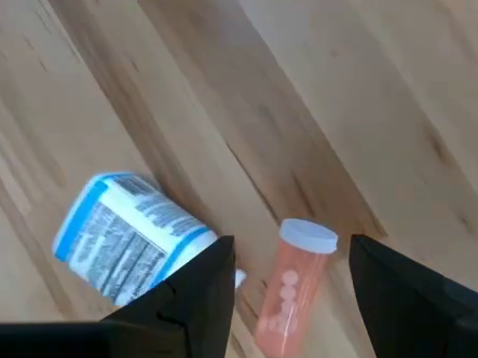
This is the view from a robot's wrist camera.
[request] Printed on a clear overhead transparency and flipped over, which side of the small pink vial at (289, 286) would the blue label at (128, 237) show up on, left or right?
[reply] right
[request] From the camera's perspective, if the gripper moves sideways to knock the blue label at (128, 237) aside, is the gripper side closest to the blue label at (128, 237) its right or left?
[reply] left
